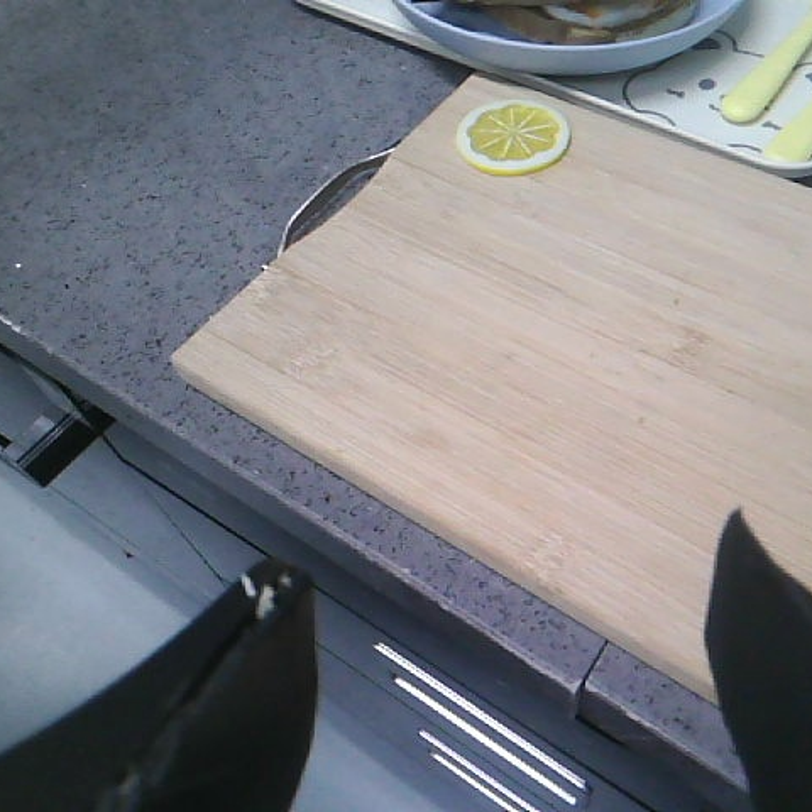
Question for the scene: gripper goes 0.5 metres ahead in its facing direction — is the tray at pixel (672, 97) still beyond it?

No.

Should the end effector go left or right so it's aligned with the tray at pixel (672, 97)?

Right.

